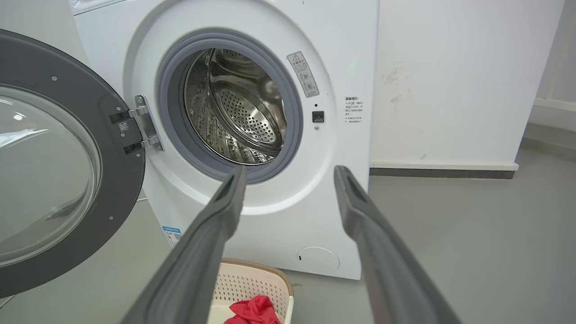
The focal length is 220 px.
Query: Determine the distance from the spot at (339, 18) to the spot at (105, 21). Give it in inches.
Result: Around 18.0 in, point to point.
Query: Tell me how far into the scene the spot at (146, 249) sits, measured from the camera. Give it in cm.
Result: It's roughly 82.5 cm from the lens.
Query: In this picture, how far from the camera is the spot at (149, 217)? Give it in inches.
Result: The camera is 39.6 in from the spot at (149, 217).
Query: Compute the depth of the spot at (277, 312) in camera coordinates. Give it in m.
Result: Maybe 0.519 m.
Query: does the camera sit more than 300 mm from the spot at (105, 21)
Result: Yes
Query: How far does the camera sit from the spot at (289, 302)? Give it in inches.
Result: The spot at (289, 302) sits about 17.6 in away.
